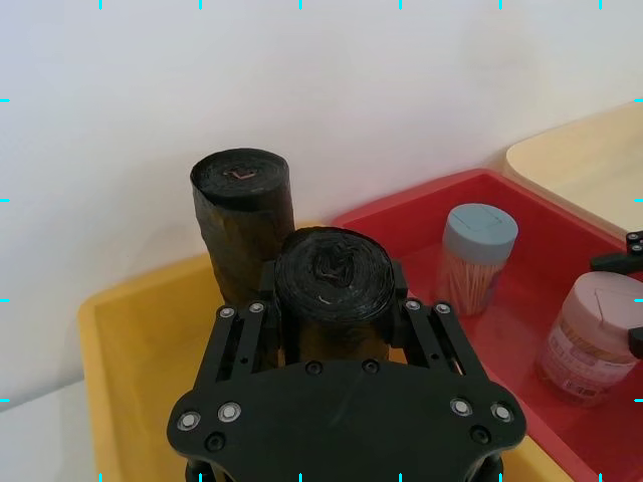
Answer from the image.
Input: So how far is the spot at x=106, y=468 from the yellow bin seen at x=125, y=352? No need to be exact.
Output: roughly 0.10m
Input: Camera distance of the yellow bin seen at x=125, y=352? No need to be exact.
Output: roughly 0.27m
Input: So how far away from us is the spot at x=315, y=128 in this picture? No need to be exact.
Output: roughly 0.28m
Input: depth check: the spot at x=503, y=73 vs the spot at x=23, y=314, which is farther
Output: the spot at x=503, y=73
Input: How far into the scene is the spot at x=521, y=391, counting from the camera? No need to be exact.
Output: roughly 0.28m
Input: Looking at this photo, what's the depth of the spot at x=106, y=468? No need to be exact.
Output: roughly 0.18m
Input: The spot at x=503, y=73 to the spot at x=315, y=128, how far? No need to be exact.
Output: roughly 0.20m
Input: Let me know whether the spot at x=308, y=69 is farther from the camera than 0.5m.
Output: no
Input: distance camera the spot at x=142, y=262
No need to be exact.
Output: roughly 0.27m
